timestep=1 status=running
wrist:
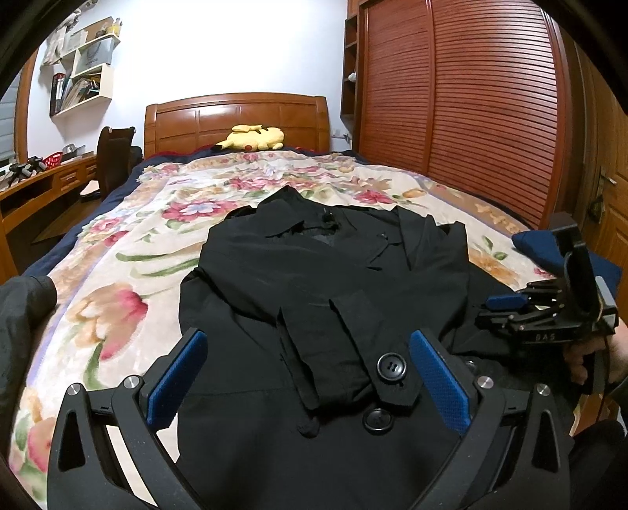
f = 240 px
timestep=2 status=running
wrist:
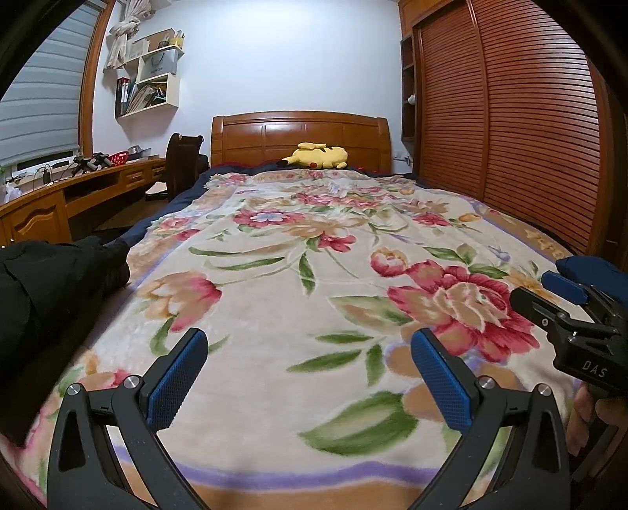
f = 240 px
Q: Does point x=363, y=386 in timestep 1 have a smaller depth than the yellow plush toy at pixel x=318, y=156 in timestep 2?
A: yes
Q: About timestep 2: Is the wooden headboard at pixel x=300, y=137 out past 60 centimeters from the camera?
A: yes
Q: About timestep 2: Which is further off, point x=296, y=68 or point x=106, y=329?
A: point x=296, y=68
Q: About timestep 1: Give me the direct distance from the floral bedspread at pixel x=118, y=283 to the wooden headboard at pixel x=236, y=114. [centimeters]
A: 136.7
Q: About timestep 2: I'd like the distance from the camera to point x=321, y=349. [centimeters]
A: 21.5
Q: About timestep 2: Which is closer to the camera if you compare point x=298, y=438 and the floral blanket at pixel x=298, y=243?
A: point x=298, y=438
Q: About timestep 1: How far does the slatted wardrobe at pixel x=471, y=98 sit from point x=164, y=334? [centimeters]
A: 107.5
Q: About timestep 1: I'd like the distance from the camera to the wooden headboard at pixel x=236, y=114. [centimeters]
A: 122.7
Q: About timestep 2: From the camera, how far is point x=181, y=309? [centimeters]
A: 25.1
